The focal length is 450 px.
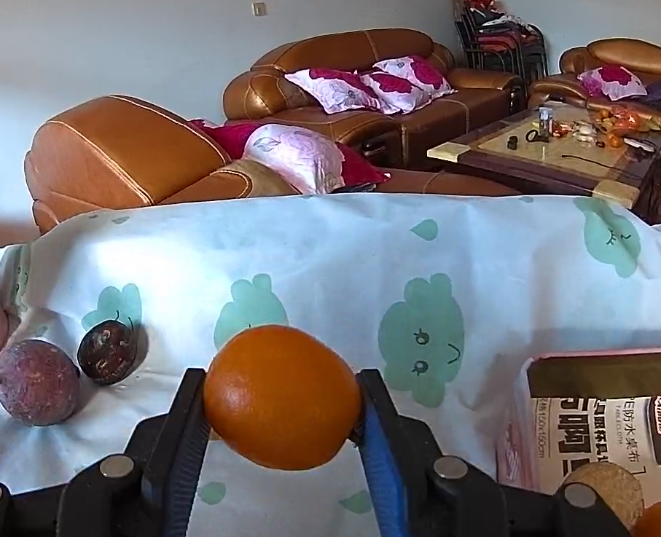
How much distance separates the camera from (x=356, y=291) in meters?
0.24

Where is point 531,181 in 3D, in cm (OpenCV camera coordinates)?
(66.0, -27.9, 133.7)

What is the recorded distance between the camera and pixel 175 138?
109.1 centimetres

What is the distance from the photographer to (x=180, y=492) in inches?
2.97

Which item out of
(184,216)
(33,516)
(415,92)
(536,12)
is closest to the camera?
(33,516)

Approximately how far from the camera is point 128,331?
24.4 centimetres

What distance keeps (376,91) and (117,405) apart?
247.6cm

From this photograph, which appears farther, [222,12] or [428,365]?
[222,12]

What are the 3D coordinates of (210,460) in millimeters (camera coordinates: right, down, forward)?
(-53, 88, 187)

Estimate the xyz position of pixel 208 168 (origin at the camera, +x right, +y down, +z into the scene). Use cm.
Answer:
(-30.6, -25.5, 109.0)

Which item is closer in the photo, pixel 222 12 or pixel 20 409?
pixel 20 409

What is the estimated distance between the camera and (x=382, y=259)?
23.6 cm

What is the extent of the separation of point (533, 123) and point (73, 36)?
225.7cm

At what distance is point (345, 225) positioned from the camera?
25.0cm

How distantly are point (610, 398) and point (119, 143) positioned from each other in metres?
1.16

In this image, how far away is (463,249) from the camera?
0.750 ft

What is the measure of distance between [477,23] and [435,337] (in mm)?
4160

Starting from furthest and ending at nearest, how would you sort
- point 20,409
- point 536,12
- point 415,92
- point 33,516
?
1. point 536,12
2. point 415,92
3. point 20,409
4. point 33,516

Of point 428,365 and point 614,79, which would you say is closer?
point 428,365

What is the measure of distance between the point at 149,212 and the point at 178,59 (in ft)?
7.62

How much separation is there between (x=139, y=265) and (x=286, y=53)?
2.57 meters

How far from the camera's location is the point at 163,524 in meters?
0.06

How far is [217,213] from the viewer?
0.28 m
